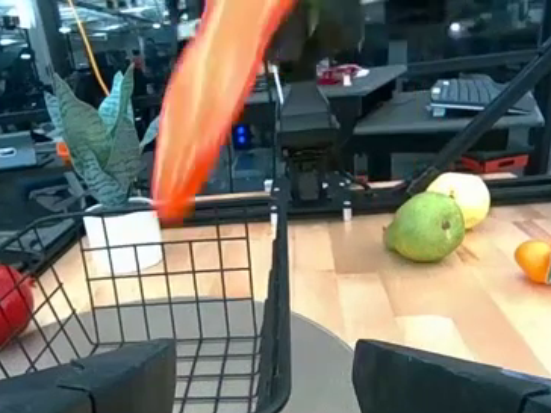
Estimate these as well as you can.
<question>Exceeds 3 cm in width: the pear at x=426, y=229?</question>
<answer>Yes.</answer>
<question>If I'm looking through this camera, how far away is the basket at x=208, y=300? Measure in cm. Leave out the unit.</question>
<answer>51.2</answer>
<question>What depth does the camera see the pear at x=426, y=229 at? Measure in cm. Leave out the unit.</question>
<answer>54.1</answer>
